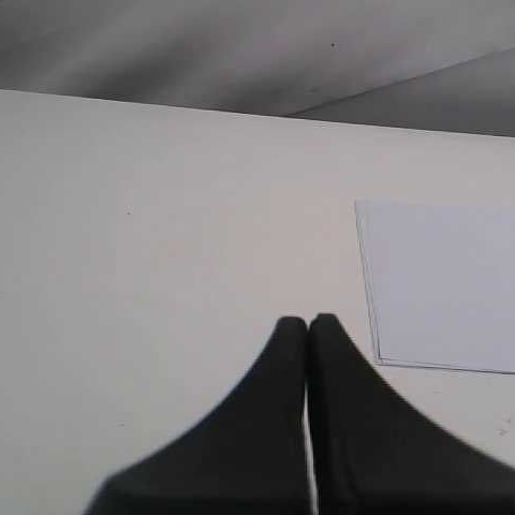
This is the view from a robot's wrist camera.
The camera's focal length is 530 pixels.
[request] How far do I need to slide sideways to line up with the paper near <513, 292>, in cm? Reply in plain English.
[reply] Measured sideways from the fingers, the position of the paper near <513, 292> is 16.5 centimeters right.
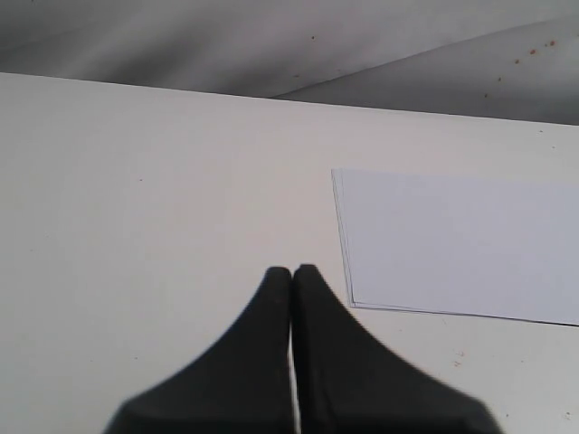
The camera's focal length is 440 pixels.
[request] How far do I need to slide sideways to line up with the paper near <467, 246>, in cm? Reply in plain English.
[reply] Measured sideways from the fingers, the position of the paper near <467, 246> is 16.6 centimeters right.
